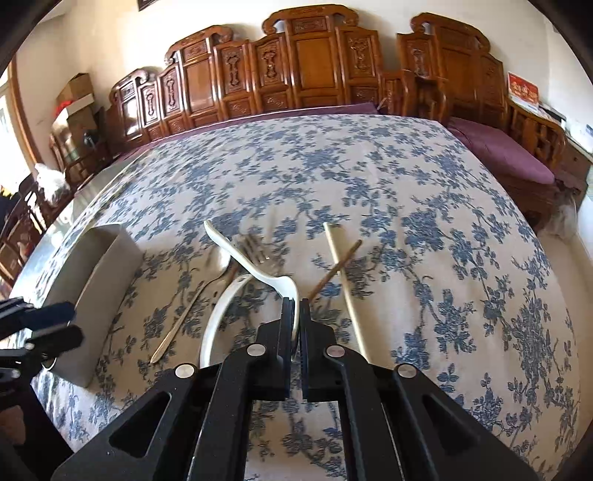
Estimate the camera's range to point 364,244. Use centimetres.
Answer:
21.8 cm
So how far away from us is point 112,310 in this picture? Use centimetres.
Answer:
19.2 cm
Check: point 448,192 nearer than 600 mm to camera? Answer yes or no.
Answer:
Yes
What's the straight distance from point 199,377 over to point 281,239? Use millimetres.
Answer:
182 mm
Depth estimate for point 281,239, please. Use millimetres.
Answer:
239 mm
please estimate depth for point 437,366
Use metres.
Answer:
0.128 m
